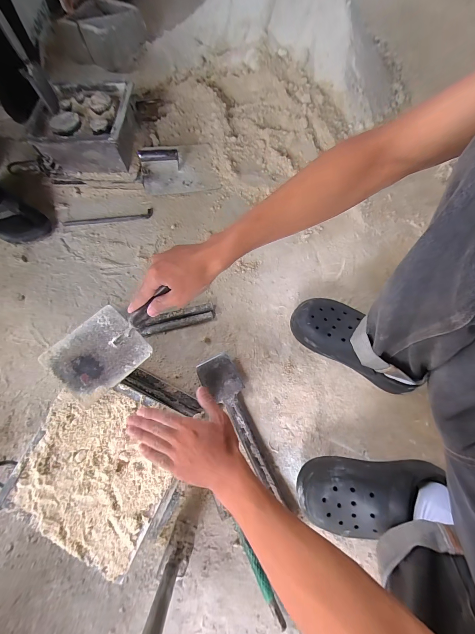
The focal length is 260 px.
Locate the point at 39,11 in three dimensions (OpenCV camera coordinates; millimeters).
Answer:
(-641, -990, 853)

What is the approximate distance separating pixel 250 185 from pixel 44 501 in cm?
77.9

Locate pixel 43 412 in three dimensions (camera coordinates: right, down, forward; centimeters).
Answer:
(-40.2, 19.9, 54.8)

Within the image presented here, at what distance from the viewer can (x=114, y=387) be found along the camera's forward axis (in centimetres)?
42.2

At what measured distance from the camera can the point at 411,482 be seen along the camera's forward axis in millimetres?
425

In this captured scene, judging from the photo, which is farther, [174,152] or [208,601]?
[174,152]

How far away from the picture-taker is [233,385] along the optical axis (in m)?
0.535

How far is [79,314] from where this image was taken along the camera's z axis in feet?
2.005

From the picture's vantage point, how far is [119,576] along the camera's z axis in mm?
360

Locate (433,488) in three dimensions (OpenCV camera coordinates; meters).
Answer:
(0.322, 0.283, 0.434)

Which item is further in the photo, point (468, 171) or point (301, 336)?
point (301, 336)

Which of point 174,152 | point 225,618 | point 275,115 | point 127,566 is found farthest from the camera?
point 275,115

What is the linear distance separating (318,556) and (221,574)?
339mm

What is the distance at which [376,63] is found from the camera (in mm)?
844

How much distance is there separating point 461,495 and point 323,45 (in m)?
1.133

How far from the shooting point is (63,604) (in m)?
0.452

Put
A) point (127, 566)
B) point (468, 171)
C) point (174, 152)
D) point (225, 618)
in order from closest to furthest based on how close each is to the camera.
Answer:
point (468, 171) → point (127, 566) → point (225, 618) → point (174, 152)

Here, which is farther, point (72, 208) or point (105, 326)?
point (72, 208)

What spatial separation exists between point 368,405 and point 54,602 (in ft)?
2.178

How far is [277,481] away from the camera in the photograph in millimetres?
492

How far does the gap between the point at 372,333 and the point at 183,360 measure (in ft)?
1.224

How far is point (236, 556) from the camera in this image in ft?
1.545

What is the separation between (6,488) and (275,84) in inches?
43.98
